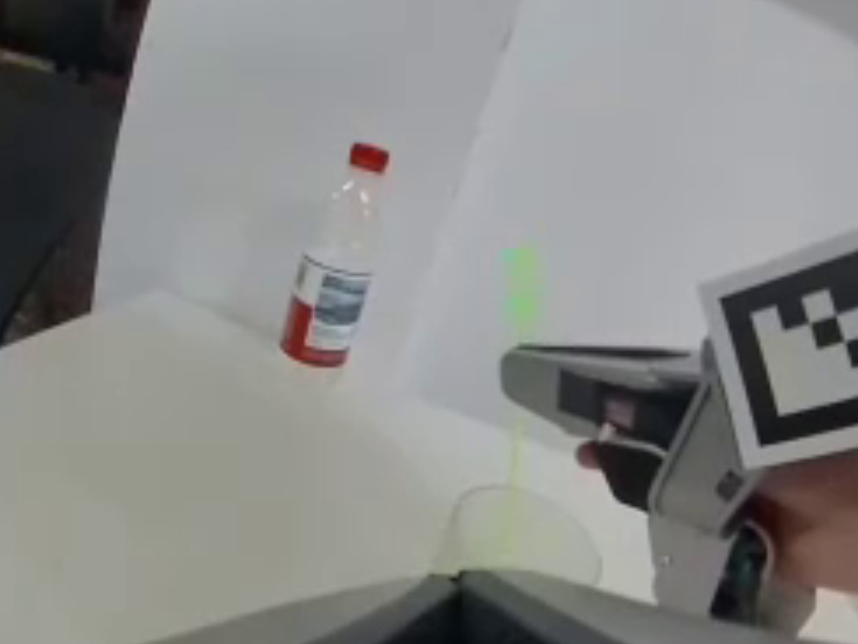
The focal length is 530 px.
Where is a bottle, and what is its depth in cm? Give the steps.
Pixel: (341, 260)
Edge pixels: (311, 365), (366, 144)
Span in the image = √((366 - 311)² + (365 - 144)²) = 228 px
Physical span ≈ 20.3 cm
Distance from the camera = focal length × physical span / span in the image = 530 × 20.3 / 228 = 47.2 cm
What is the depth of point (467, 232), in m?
0.58
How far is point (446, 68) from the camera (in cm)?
42.8
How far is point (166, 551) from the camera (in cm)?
28.3
